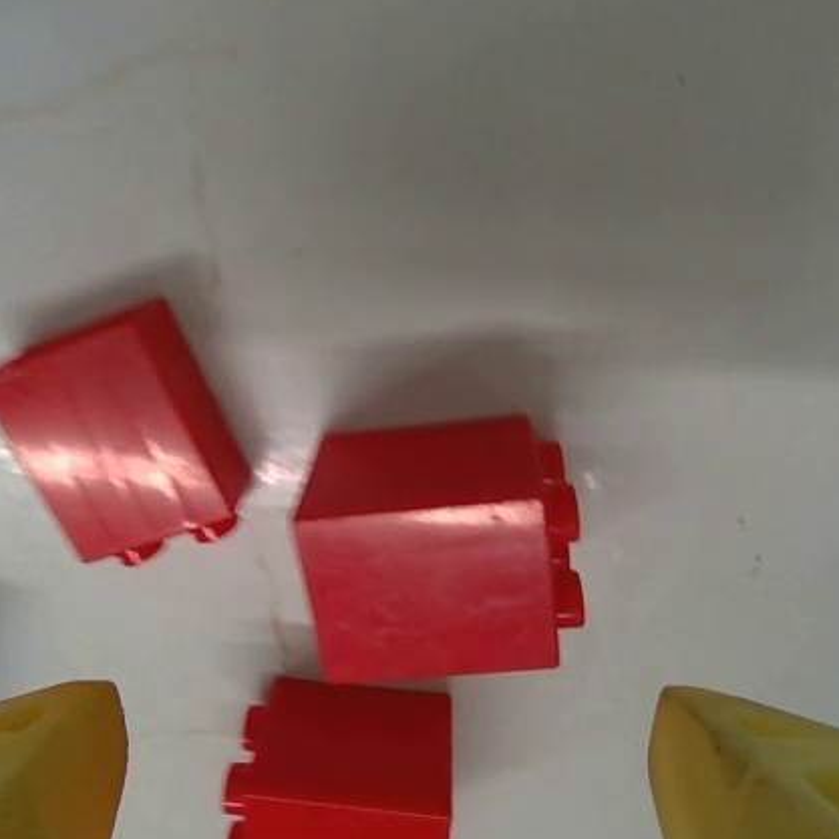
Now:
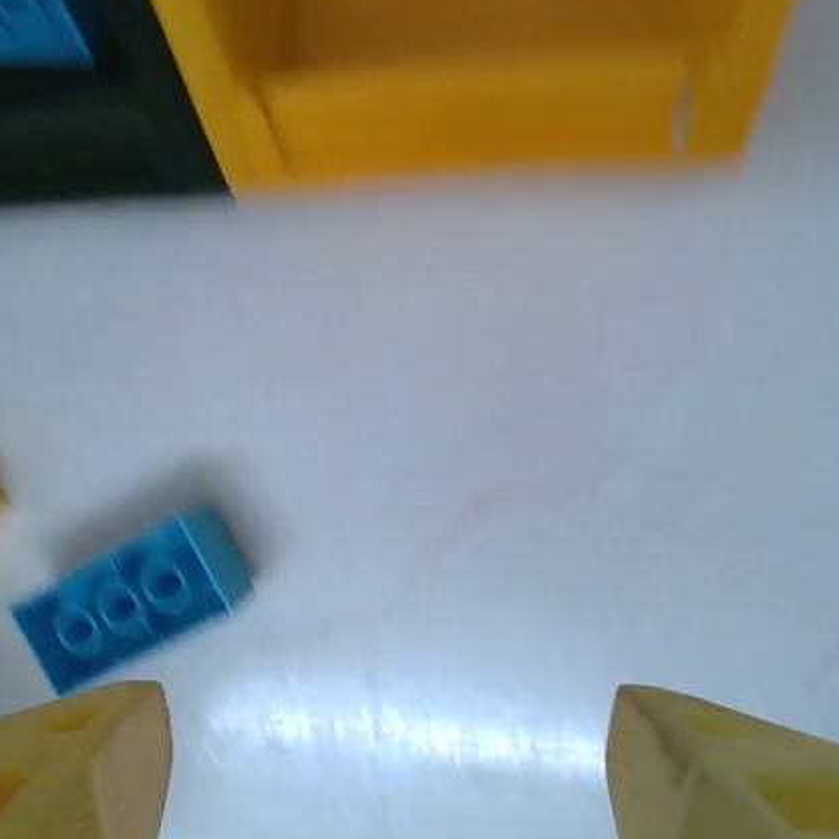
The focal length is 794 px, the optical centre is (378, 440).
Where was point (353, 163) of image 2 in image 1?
out of view
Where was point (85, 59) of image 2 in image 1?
out of view
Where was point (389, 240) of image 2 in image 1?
out of view
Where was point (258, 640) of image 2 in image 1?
out of view
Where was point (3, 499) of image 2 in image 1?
out of view
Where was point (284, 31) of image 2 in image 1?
out of view
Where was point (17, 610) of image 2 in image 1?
out of view
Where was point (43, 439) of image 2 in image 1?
out of view
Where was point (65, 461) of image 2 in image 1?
out of view
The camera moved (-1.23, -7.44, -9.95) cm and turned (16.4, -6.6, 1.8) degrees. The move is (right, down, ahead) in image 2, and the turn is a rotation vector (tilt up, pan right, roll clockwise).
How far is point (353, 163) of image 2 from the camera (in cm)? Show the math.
Match in image 1: out of view, so can't triangulate
Estimated depth ≈ 18.6 cm
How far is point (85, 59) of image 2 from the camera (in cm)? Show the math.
Match in image 1: out of view, so can't triangulate
Estimated depth ≈ 21.4 cm
